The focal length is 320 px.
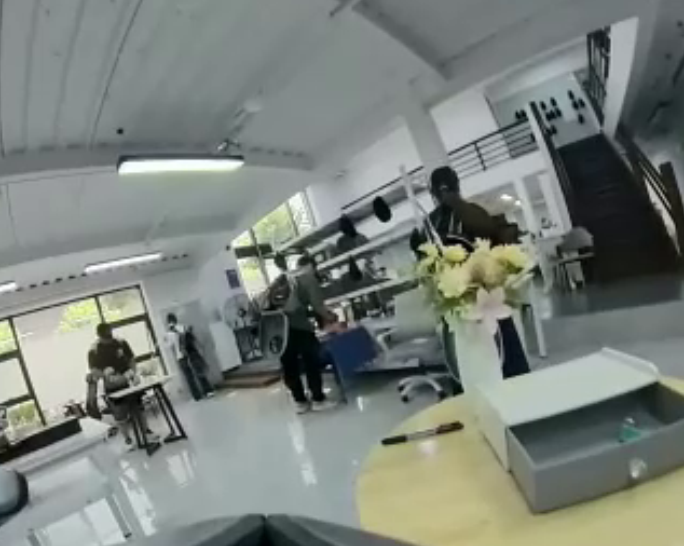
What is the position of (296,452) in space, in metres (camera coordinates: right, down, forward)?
(-0.298, 1.308, 2.130)

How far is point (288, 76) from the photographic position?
8.745ft

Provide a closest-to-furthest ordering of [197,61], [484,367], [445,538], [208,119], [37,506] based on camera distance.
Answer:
[445,538]
[484,367]
[37,506]
[197,61]
[208,119]

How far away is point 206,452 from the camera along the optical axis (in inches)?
97.02

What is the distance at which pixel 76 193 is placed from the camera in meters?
2.66

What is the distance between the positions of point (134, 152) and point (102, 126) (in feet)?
1.46

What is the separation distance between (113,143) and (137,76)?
29.98 inches

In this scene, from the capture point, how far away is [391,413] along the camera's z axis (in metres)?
2.45

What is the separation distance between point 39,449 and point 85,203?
9.786 ft

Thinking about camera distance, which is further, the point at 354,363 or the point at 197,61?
the point at 354,363

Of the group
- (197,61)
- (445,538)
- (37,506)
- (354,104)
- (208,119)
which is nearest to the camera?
(445,538)

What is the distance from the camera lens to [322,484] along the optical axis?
161.3cm

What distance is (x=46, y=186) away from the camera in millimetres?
2296

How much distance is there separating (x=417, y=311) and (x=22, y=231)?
4.25 meters

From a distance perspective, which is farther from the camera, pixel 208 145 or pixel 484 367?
pixel 208 145

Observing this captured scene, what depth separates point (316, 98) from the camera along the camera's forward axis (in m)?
3.11

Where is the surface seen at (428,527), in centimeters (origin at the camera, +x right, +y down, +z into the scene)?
(11.5, 28.3, 30.5)

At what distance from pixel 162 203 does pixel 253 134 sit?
151.7 cm

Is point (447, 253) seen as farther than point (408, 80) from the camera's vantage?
No

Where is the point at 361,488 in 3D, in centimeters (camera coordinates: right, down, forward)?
(4.2, 31.5, 41.8)

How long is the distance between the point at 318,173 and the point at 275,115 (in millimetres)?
1335

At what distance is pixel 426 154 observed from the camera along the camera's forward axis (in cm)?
340.3

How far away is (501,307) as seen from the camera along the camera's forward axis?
19.79 inches
